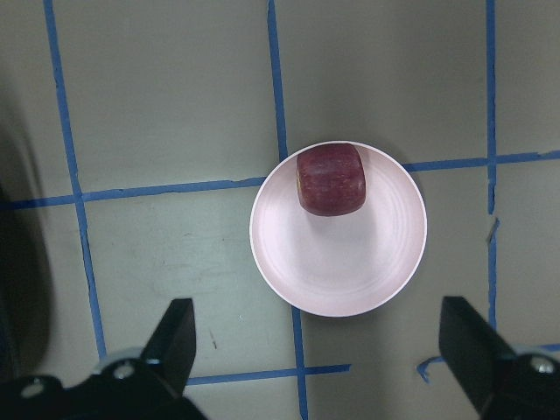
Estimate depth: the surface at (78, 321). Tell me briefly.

Its depth is about 494 mm.

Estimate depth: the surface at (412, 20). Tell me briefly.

Its depth is about 450 mm.

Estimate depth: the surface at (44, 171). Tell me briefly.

Its depth is about 466 mm.

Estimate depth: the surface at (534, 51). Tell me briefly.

Its depth is about 457 mm.

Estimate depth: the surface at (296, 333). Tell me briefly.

Its depth is about 501 mm.

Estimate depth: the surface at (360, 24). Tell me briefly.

Its depth is about 449 mm.

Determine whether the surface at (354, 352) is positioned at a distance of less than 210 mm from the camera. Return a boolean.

False

